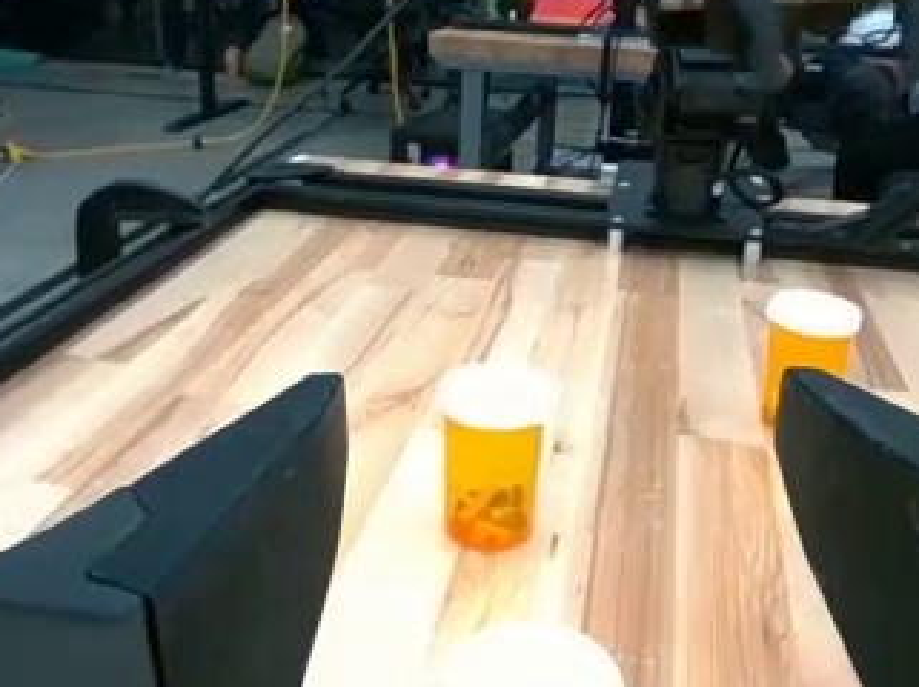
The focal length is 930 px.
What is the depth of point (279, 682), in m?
0.08
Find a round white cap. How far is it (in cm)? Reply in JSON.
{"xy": [490, 396], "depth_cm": 37.7}
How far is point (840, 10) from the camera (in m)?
0.47
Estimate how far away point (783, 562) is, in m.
0.39
